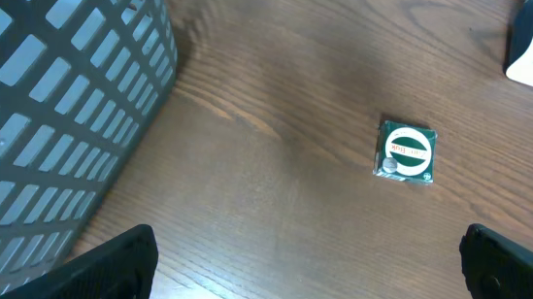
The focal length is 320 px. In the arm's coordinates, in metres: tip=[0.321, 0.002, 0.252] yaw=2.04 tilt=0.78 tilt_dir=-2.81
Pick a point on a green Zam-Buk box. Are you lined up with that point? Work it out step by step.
Green Zam-Buk box: at (406, 142)
Where the gripper would land if lowered vertically: (269, 236)
Gap right in the picture ≈ 0.151 m
Gap up in the picture ≈ 0.106 m
Picture right, in the arm's axes = (cos(yaw), sin(yaw)) = (cos(2.04), sin(2.04)) = (-0.452, 0.892)
Picture up, in the arm's axes = (-sin(yaw), cos(yaw)) = (-0.892, -0.452)
Move = gap right × picture right + gap up × picture up = 0.151 × (-0.452, 0.892) + 0.106 × (-0.892, -0.452) = (-0.163, 0.087) m
Goal = tip + move = (0.321, 0.002) + (-0.163, 0.087) = (0.158, 0.089) m
Distance to move = √((-0.163)² + 0.087²) = 0.185 m
Lined up (within 0.02 m)? 0.185 ≥ 0.02, so no
